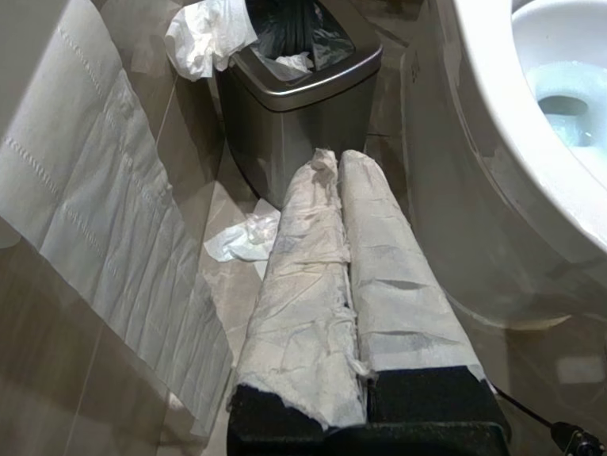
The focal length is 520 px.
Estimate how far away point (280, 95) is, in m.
0.575
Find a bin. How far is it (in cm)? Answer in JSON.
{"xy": [295, 113], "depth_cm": 60.4}
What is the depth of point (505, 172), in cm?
40.6
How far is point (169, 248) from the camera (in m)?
0.349
